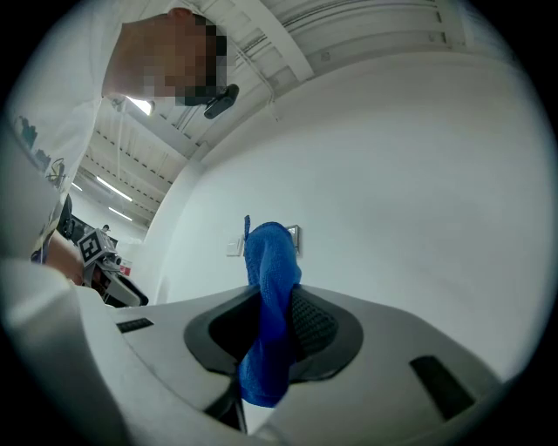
Is the spot at <359, 149> nearer to the camera than the spot at <316, 261>, or the other way round?
a: the spot at <316, 261> b: the spot at <359, 149>
a
Which object, the spot at <198, 115> or the panel near <297, 235>, has more distance to the camera?
a: the spot at <198, 115> b: the panel near <297, 235>
a
Is it the case that the spot at <361, 172> is closer to the camera than the spot at <393, 225>?
a: No b: Yes
a
What is the distance between the camera and the spot at <173, 202>?
a: 0.81 m b: 1.26 m
b
